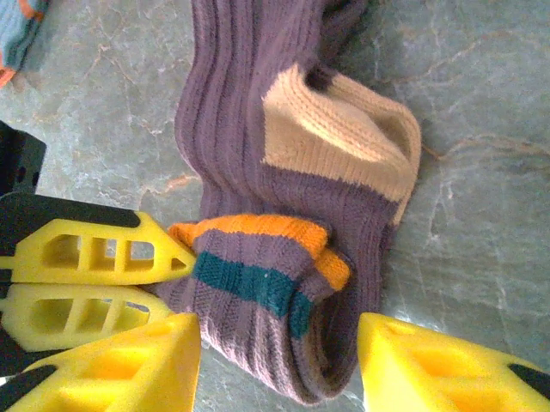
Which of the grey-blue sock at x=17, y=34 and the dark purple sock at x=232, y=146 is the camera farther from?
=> grey-blue sock
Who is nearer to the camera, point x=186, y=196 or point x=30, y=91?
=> point x=186, y=196
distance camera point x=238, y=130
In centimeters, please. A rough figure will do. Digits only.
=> 12
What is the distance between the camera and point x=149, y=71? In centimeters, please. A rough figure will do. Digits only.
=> 17
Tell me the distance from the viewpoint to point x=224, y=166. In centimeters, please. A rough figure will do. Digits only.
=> 13
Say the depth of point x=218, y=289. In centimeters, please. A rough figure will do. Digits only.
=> 11
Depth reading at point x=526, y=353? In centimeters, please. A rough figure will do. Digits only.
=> 9
